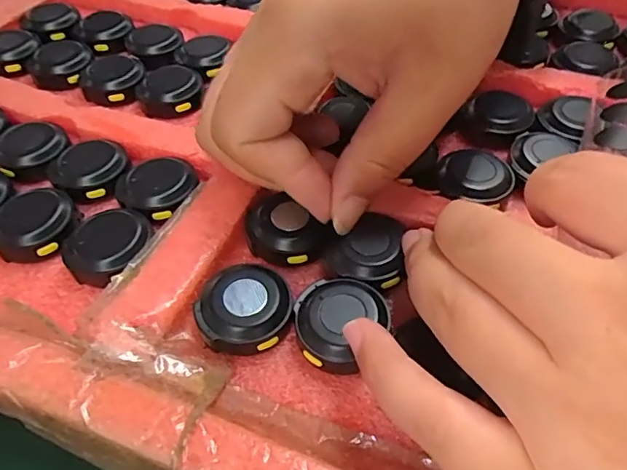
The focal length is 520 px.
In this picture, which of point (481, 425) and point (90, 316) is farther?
point (90, 316)

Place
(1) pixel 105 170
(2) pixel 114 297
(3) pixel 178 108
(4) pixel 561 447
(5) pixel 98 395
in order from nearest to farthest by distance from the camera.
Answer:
(4) pixel 561 447
(5) pixel 98 395
(2) pixel 114 297
(1) pixel 105 170
(3) pixel 178 108

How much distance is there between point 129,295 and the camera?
17.2 centimetres

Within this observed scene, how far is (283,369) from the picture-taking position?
6.47 inches

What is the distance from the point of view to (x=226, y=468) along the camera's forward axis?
13.5 centimetres

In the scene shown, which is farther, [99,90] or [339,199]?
[99,90]

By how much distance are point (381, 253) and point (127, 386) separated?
89 millimetres

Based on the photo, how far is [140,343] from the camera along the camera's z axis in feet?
0.53

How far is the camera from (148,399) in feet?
0.48

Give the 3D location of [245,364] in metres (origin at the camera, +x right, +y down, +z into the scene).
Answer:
(-0.021, 0.041, 0.165)

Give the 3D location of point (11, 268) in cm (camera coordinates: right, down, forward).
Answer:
(-11.0, 1.2, 19.3)

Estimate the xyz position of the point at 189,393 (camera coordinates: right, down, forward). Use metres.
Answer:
(-0.035, 0.045, 0.151)

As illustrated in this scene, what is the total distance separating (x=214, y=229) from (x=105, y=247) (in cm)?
3.7

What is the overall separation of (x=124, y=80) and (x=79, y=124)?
34 millimetres

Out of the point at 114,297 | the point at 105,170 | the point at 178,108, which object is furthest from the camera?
the point at 178,108

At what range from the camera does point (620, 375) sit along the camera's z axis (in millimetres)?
94

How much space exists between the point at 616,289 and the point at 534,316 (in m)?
0.02

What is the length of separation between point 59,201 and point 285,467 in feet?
0.44

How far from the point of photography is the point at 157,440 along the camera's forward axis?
0.458 ft

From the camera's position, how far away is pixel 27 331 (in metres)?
0.17

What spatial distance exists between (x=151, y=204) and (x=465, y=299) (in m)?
0.12

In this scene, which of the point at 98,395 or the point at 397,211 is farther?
the point at 397,211

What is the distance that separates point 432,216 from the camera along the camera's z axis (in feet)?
0.61
